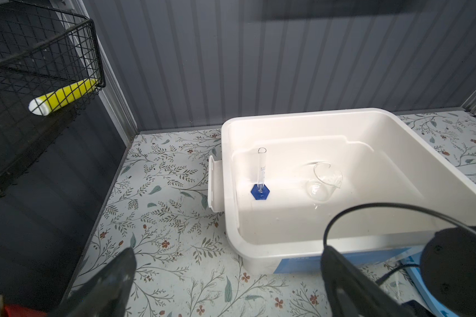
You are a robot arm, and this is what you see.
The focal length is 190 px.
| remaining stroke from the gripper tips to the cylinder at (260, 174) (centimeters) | 27.3 |
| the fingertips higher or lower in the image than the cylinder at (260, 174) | lower |
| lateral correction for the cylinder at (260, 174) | right |
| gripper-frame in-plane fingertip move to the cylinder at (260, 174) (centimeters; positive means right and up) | 7.5, -13.4 |
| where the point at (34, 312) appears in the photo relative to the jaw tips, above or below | below |
